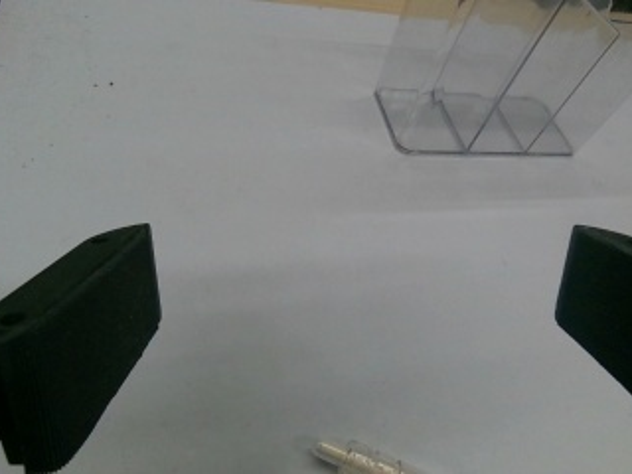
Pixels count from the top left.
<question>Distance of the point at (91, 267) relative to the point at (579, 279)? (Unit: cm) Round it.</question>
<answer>approx. 10 centimetres</answer>
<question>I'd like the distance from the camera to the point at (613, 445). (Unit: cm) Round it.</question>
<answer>approx. 17 centimetres</answer>
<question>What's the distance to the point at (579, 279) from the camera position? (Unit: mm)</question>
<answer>approx. 89 millimetres</answer>
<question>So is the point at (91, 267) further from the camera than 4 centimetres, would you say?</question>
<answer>yes</answer>
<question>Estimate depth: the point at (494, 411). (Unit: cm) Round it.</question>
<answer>approx. 17 centimetres</answer>
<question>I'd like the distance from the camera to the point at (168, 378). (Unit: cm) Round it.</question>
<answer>approx. 15 centimetres</answer>
